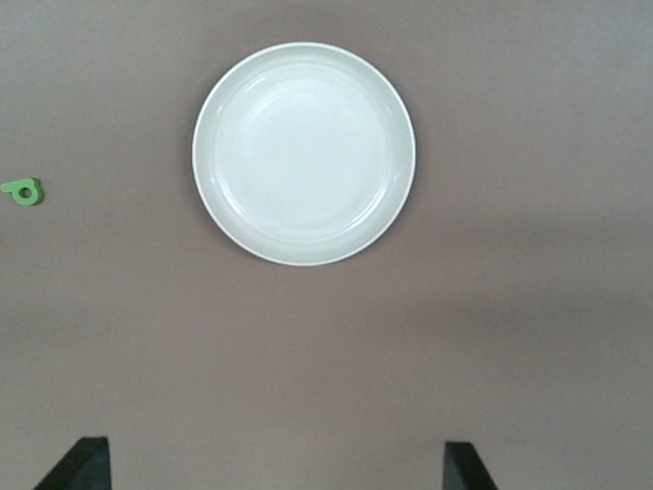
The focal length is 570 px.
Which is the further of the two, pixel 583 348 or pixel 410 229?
pixel 583 348

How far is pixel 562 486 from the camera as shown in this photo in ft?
2.064

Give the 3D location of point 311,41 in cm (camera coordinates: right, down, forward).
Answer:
(-1.3, -18.1, 50.5)

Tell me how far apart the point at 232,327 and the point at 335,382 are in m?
0.120

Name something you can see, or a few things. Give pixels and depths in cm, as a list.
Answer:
- beige plate (304, 156): 52.5 cm

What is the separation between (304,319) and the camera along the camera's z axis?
1.868ft

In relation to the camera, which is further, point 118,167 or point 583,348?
point 583,348

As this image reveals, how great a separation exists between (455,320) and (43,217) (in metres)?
0.414

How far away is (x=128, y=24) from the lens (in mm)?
494

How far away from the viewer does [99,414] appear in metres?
0.586

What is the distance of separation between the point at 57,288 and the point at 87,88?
7.66 inches

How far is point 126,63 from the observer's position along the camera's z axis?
50.2 cm

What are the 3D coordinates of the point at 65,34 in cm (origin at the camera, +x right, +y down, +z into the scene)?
(-23.0, -18.5, 49.3)

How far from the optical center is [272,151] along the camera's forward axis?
1.715ft

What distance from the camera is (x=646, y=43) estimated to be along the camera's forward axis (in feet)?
1.698

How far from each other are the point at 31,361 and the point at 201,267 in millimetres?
203

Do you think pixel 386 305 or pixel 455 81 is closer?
pixel 455 81

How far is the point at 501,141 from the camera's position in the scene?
0.534m
